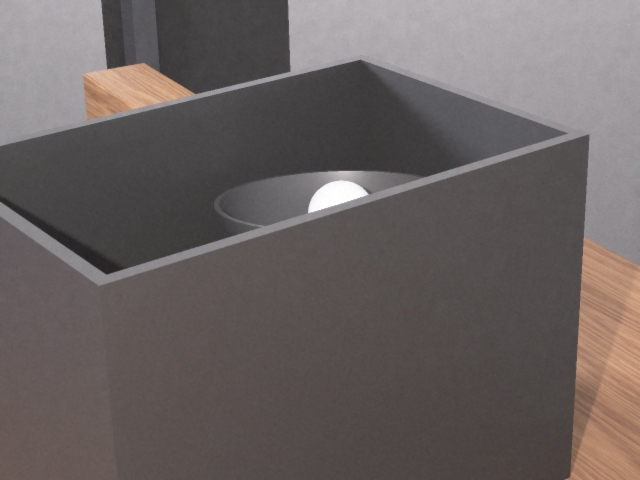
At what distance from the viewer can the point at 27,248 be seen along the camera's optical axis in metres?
0.66

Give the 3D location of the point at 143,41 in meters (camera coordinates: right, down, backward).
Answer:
(-0.359, -0.404, -2.876)

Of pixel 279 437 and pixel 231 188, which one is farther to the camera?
pixel 231 188

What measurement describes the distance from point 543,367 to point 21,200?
310 millimetres

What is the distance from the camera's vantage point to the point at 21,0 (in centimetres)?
452.3

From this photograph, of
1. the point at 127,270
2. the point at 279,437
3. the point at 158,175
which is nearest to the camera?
the point at 127,270

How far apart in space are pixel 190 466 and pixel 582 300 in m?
0.48

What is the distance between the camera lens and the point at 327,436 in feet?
2.36

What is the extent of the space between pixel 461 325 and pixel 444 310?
0.058ft

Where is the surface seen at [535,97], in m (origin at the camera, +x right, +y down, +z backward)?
(0.534, -0.353, -3.503)

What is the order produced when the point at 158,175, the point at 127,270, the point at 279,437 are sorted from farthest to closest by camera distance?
the point at 158,175 → the point at 279,437 → the point at 127,270

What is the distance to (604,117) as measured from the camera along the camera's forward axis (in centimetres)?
335.4

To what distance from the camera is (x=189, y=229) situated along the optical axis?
2.845ft

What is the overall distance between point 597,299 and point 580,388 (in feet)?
0.45

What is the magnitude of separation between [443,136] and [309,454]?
9.30 inches

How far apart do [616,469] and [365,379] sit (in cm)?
22.1

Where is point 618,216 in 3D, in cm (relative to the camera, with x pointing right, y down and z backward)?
(59.2, -4.7, -280.7)

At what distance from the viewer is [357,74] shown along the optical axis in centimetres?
90.8

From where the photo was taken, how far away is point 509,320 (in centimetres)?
77.7

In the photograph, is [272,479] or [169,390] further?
[272,479]

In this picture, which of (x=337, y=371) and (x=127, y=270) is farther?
(x=337, y=371)

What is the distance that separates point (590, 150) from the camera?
3152 millimetres

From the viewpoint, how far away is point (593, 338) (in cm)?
101.9
